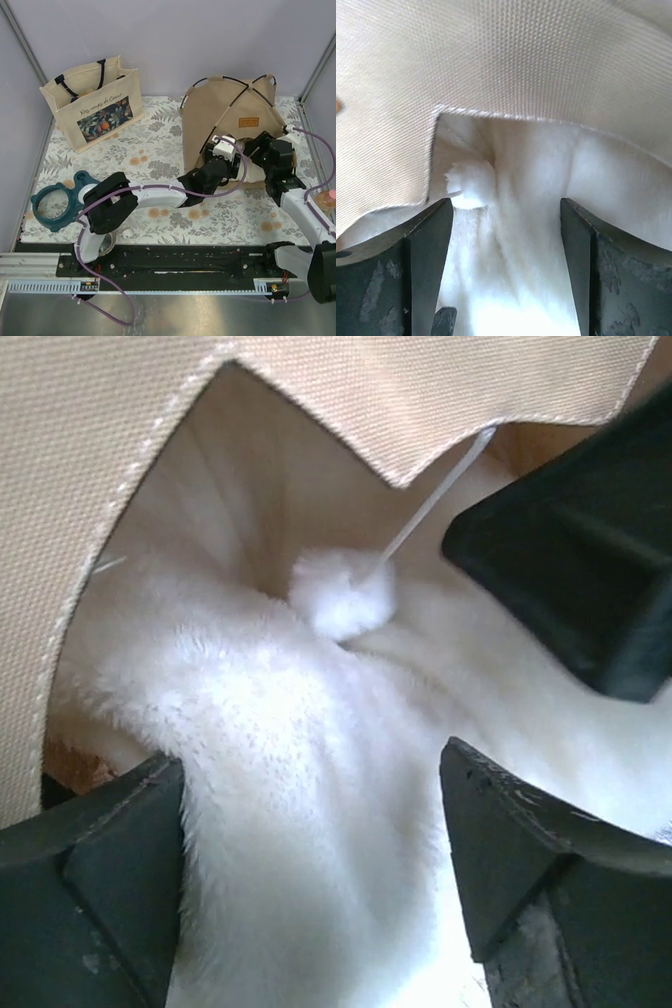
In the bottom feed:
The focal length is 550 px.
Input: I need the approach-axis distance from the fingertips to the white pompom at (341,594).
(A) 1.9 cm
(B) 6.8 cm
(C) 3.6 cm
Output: (B) 6.8 cm
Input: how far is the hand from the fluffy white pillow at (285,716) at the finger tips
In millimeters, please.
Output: 15 mm
